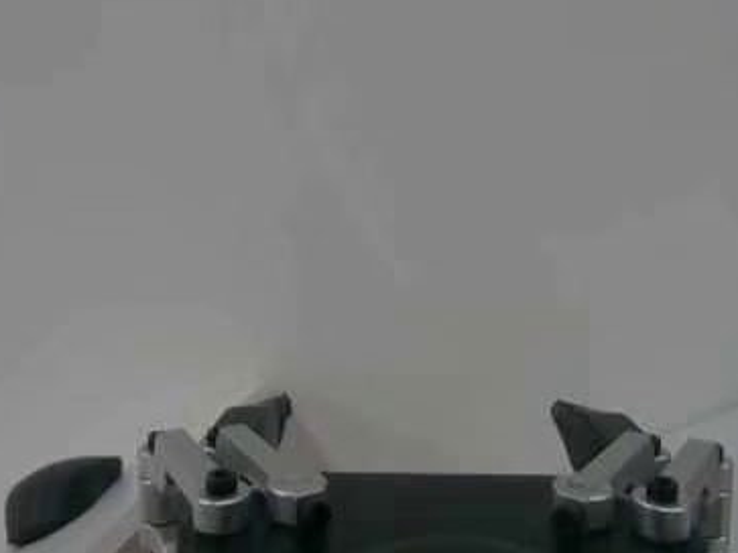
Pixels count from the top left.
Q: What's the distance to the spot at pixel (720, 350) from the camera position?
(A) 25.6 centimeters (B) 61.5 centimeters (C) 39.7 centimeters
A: (B)
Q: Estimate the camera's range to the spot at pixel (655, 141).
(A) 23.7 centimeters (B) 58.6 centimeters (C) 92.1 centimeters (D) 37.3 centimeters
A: (B)
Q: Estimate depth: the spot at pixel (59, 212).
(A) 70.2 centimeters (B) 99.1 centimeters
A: (A)
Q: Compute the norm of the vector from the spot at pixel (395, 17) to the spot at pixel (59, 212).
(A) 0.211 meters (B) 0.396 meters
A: (B)
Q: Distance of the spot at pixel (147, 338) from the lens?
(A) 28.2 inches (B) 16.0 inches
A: (A)
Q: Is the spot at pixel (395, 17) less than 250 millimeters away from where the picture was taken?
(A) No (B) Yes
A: (A)
